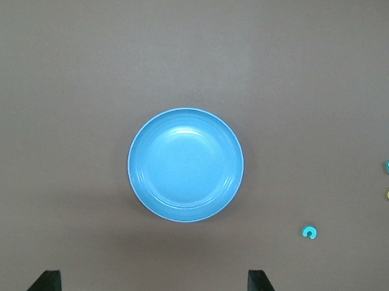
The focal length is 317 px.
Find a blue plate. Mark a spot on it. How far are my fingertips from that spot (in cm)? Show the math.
Where the fingertips would meet: pixel (155, 276), depth ≈ 16.4 cm
Blue plate: pixel (187, 165), depth ≈ 56.0 cm
Ahead = object depth - fingertip depth = 56.0 - 16.4 = 39.6 cm
Right of the fingertips ≈ 3.1 cm
Down from the fingertips ≈ -4.9 cm
Distance = sqrt(ahead^2 + right^2 + down^2) = sqrt(39.6^2 + 3.1^2 + (-4.9)^2) = 40.0 cm
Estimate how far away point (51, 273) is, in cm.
14.4
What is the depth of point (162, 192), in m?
0.561
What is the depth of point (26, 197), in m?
0.570
